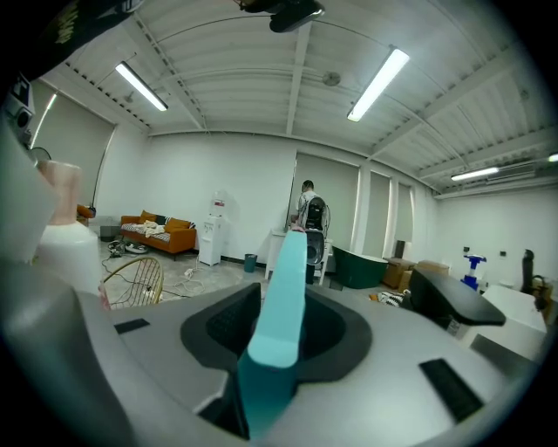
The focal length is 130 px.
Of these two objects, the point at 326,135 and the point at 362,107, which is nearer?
the point at 362,107

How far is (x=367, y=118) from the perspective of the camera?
1643 mm

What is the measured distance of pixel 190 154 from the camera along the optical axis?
246.2cm

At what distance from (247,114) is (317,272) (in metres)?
3.19

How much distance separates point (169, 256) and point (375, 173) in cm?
478.3

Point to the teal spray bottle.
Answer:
(281, 298)

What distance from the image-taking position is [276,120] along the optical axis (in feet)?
7.26

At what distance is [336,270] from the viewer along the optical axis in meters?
2.31

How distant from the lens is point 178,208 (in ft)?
8.02

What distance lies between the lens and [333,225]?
8.775ft

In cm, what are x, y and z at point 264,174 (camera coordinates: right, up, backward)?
(-30.8, 90.1, -251.3)

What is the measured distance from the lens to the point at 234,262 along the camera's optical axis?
247.9cm

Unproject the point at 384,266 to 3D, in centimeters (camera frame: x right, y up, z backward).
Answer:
(202.4, -91.3, -205.2)

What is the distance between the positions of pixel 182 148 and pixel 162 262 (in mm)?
2533

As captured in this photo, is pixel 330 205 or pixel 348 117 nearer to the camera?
pixel 348 117

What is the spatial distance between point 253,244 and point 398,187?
148.96 inches

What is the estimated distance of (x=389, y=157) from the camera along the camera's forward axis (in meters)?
2.40

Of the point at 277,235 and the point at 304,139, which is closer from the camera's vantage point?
the point at 277,235
